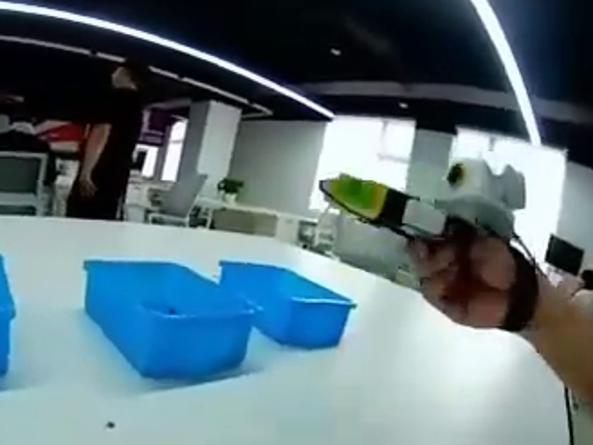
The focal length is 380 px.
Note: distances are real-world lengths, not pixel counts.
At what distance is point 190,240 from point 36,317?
0.69 metres

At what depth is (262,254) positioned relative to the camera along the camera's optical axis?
1.04 metres

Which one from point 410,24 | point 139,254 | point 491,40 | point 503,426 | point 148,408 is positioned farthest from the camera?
point 410,24

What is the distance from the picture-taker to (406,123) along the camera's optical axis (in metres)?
5.08

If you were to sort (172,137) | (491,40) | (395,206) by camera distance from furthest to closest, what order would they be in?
(172,137) > (491,40) > (395,206)

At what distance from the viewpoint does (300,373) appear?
34.7 centimetres

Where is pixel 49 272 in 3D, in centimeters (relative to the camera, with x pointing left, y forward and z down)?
(34.0, 44.4, 5.9)

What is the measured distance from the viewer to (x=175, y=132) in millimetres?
5167

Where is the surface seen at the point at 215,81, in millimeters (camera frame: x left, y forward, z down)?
(1033, 5020, -2010)

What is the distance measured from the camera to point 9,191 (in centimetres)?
200.0

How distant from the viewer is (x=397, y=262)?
2.37m

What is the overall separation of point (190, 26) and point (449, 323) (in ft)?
12.32

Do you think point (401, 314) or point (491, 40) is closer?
point (401, 314)

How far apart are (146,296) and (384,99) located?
4.81 metres

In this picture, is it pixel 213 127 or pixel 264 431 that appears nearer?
pixel 264 431

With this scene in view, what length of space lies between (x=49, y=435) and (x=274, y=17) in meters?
3.63

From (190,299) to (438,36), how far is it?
336.4 cm

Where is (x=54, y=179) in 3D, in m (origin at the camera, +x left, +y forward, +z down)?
(1.653, 2.279, -0.380)

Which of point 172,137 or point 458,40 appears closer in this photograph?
point 458,40

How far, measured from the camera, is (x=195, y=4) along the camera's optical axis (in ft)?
9.82

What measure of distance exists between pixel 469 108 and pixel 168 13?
347.2 cm

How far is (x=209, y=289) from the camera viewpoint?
38.9 centimetres

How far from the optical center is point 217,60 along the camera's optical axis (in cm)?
415.3
